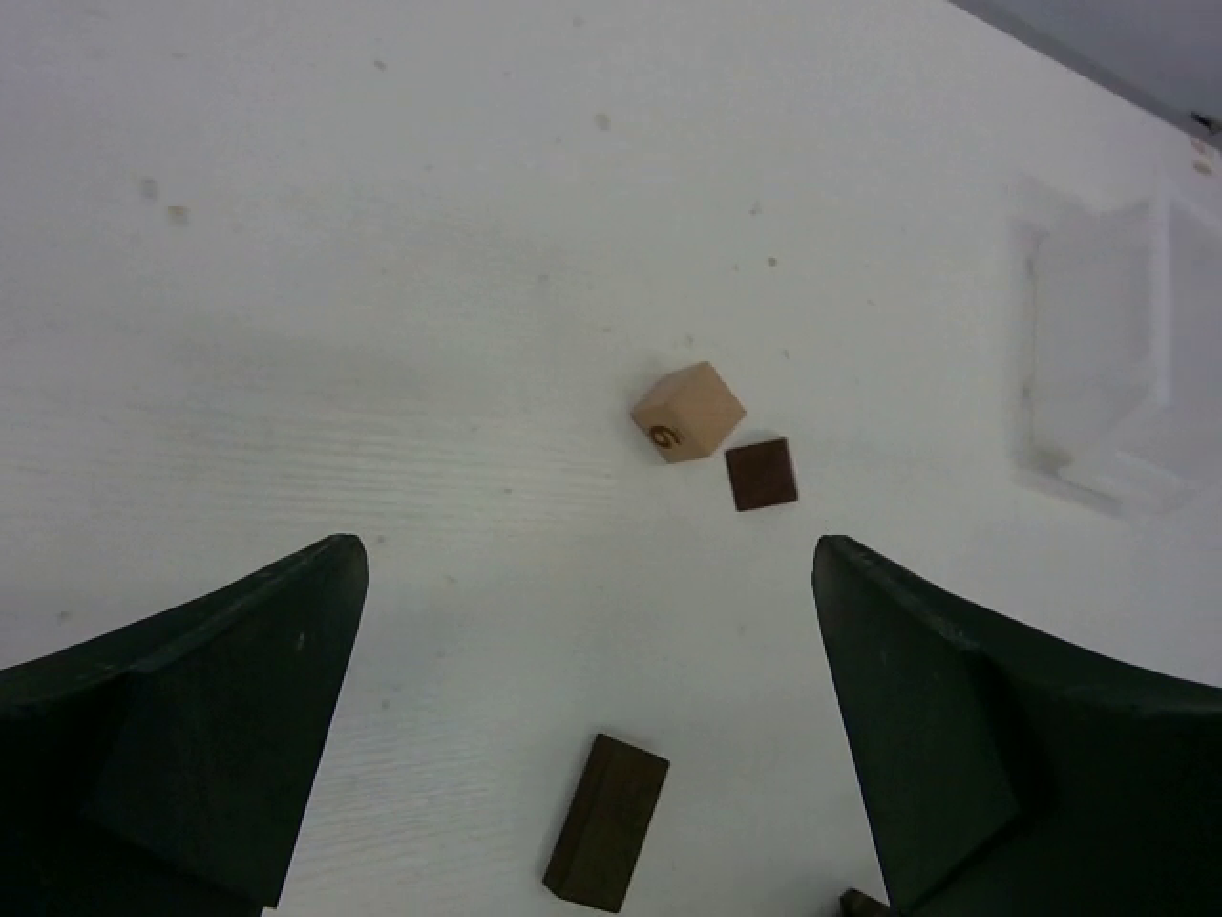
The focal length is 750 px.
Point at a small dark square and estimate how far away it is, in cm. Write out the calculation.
Position in the image: (762, 472)
Endpoints: (729, 482), (793, 468)
Size in pixels = sqrt((793 - 729)^2 + (482 - 468)^2) = 66 px
Real size ≈ 3.2 cm
Depth = focal length * real size / size in pixels = 750 * 3.2 / 66 = 36.4 cm
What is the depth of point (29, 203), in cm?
22.8
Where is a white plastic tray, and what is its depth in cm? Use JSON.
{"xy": [1098, 365], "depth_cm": 43.8}
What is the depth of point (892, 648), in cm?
10.8
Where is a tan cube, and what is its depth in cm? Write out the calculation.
Position in the image: (688, 411)
Endpoints: (653, 443), (726, 384)
Size in pixels = sqrt((726 - 653)^2 + (443 - 384)^2) = 94 px
Real size ≈ 4.0 cm
Depth = focal length * real size / size in pixels = 750 * 4.0 / 94 = 31.9 cm
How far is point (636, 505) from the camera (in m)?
0.324
